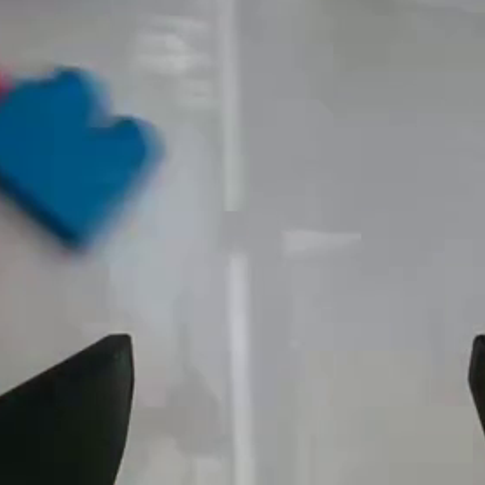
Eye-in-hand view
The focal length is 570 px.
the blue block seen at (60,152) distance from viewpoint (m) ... 0.227
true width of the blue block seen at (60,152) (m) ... 0.064
